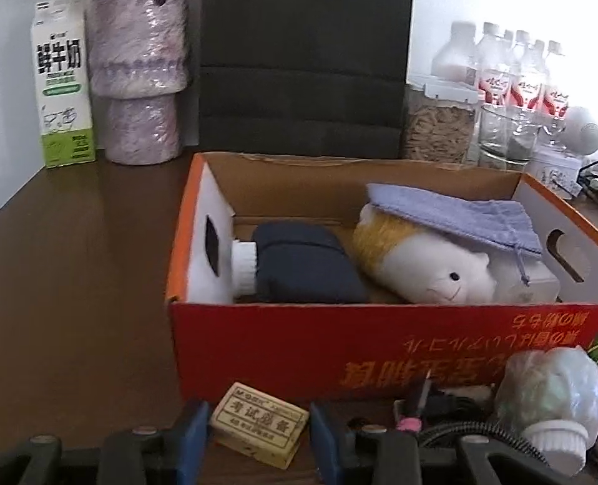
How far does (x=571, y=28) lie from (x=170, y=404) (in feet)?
2.61

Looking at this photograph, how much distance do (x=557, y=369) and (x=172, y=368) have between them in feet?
0.73

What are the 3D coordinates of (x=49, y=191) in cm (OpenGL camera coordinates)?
(-29.9, 6.9, -50.5)

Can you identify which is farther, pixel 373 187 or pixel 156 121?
pixel 156 121

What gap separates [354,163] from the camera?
42.3 centimetres

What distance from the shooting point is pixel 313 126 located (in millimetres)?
577

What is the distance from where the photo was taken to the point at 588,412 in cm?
19.6

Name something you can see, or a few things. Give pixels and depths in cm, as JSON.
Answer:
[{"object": "black paper bag", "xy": [306, 40], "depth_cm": 53.0}, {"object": "plush toy", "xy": [428, 265], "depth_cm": 31.1}, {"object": "red cardboard box", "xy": [391, 343], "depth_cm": 23.2}, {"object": "small tan eraser box", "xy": [259, 426], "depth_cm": 13.6}]

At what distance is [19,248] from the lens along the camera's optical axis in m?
0.38

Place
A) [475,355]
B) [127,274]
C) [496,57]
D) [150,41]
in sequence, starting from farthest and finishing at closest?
1. [496,57]
2. [150,41]
3. [127,274]
4. [475,355]

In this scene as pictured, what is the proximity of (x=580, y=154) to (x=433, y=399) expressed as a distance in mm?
639

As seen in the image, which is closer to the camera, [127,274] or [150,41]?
[127,274]

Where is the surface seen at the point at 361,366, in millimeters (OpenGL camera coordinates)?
(33, -65, -239)

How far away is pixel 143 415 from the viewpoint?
9.26 inches

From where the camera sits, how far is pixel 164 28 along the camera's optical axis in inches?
19.89

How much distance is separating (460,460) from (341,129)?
0.53m

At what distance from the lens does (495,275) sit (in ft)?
1.05

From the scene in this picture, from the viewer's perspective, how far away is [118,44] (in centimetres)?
49.3
